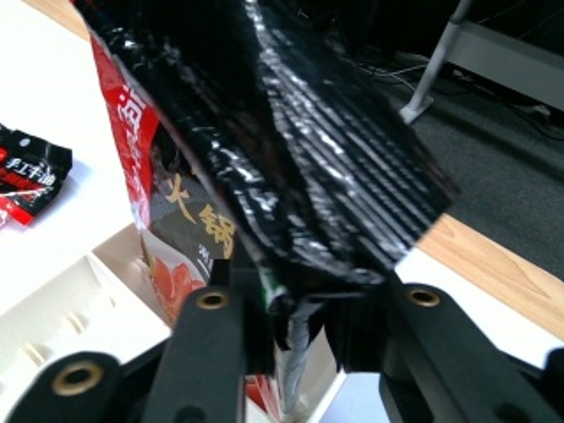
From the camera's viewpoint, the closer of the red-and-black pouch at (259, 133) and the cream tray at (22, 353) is the red-and-black pouch.
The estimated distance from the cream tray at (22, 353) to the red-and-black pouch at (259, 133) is 21.0 cm.
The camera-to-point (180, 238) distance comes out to 15.0 cm.
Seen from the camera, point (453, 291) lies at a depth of 29.1 cm.
